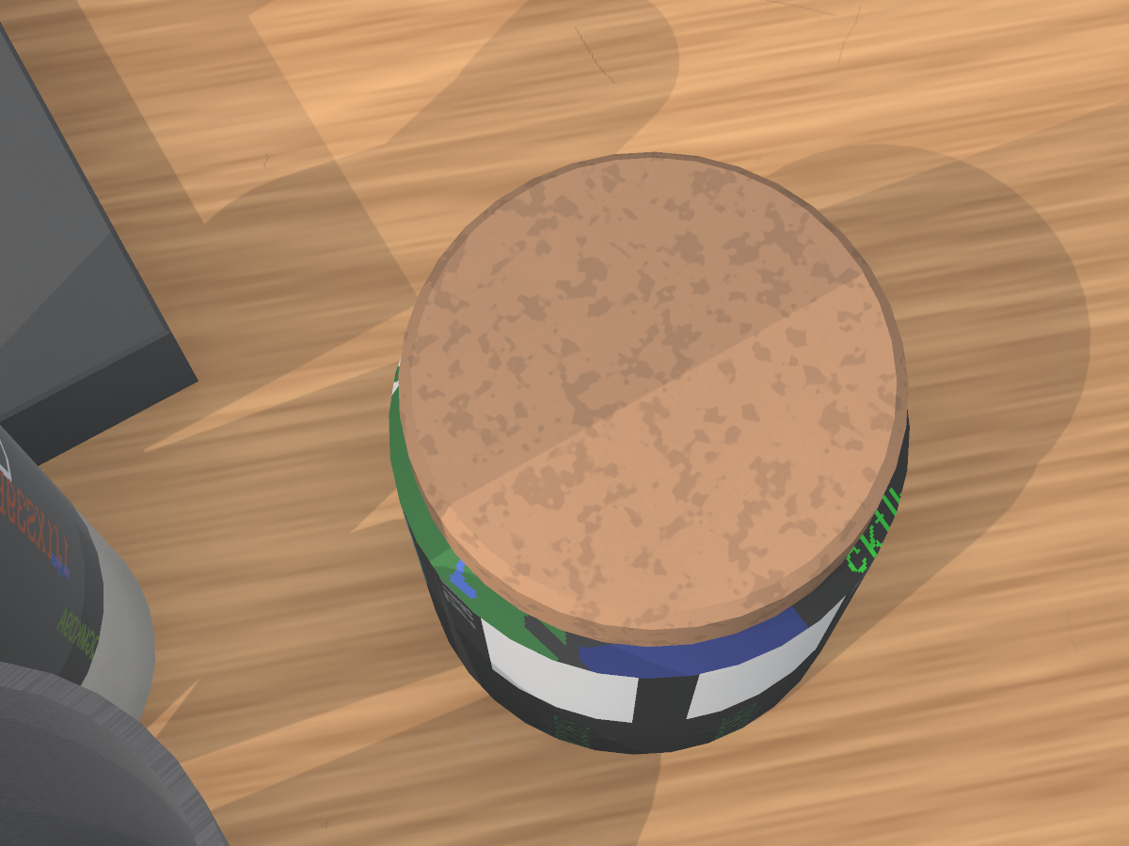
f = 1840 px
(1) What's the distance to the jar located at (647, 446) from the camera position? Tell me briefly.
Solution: Close to 25.9 cm.
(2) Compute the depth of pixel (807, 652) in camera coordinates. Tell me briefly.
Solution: 30.1 cm.
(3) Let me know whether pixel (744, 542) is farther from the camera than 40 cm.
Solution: nope
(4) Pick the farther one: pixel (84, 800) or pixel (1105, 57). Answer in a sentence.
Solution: I'd go with pixel (1105, 57).
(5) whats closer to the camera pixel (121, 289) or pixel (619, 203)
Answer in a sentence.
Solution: Pixel (619, 203) is nearer.
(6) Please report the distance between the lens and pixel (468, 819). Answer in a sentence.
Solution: Pixel (468, 819) sits about 33.7 cm away.
